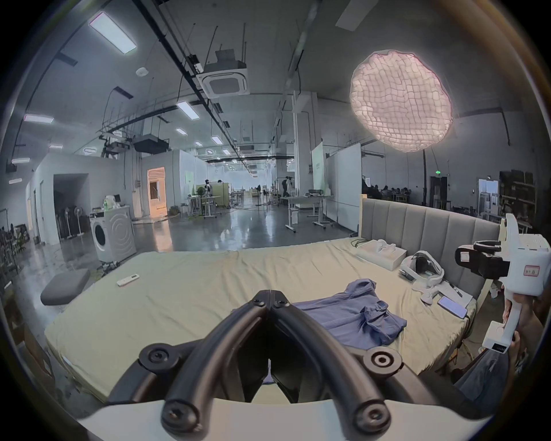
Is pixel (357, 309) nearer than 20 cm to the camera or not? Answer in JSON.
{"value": false}

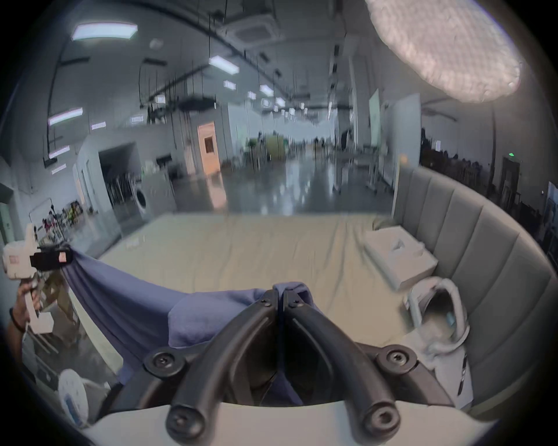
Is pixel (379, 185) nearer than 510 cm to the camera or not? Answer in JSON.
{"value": true}

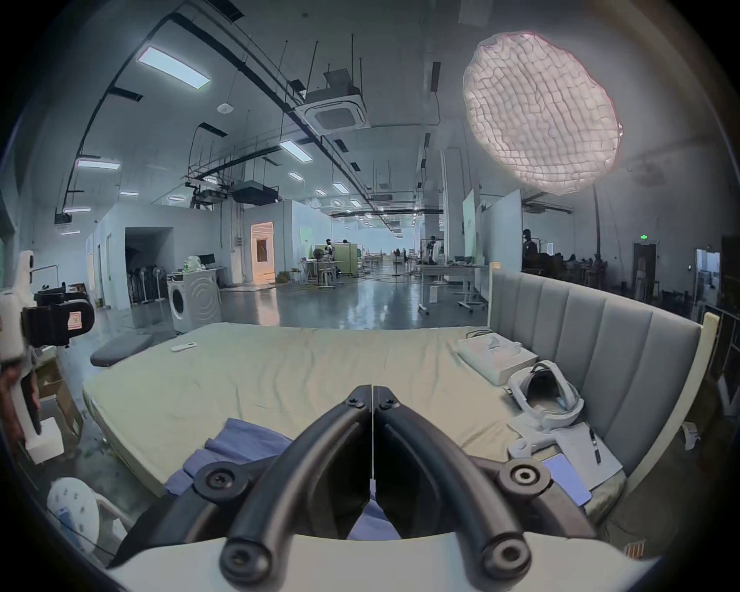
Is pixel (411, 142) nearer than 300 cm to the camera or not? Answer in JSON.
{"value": false}

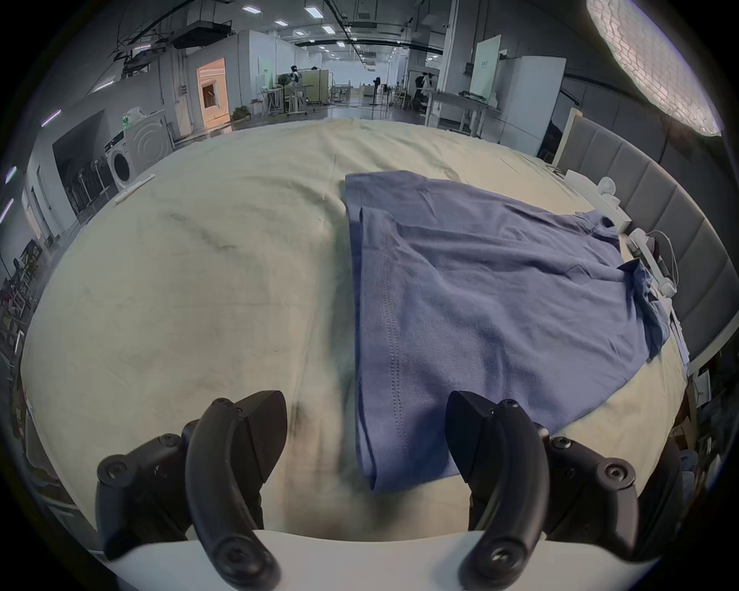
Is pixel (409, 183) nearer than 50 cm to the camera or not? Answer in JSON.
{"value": true}

